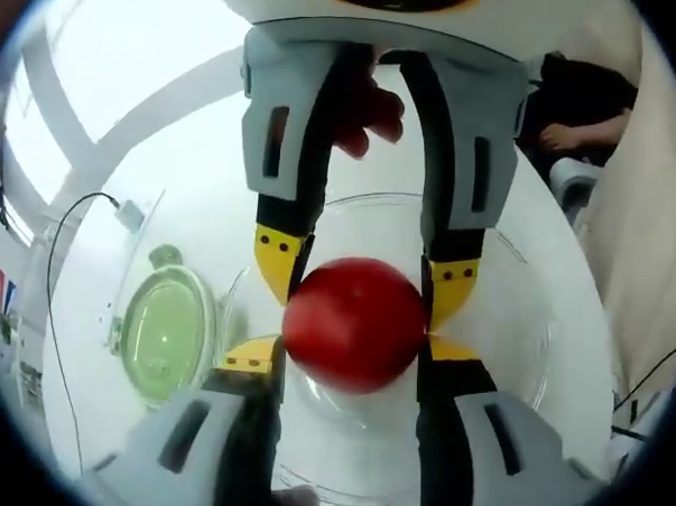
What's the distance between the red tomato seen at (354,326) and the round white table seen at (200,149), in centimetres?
Around 47.6 centimetres
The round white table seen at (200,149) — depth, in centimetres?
Around 38.9 centimetres
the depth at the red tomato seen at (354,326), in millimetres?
Around 95 millimetres
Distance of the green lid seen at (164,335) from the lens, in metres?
Around 0.187 metres
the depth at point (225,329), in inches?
Around 7.2 inches
